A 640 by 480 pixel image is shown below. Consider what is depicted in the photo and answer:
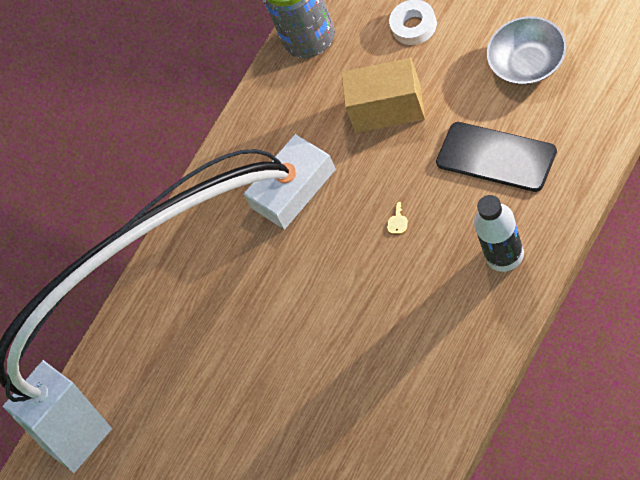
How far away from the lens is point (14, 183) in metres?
3.874

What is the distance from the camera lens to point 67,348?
3.660 meters

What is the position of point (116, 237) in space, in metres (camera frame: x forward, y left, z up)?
(2.330, 0.251, 0.003)

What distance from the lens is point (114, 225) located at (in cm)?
376.9

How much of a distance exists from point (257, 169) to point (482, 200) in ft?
1.054

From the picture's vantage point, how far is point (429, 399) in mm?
2412

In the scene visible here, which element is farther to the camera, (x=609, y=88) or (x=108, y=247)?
(x=609, y=88)

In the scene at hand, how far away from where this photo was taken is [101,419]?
8.080 ft

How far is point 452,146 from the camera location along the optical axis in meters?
2.571

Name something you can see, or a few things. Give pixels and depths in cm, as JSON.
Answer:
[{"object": "bottle", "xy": [498, 234], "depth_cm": 238.9}]

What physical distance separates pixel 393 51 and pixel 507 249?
1.317 ft

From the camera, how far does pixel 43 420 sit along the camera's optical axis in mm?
2356

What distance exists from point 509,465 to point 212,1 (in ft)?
4.069

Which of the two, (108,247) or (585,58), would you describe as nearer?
(108,247)

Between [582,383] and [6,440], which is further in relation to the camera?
[6,440]

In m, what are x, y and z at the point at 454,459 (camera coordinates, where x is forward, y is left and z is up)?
(2.366, -0.169, -0.275)

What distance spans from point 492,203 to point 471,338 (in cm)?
18.8

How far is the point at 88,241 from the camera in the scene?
376.5 cm
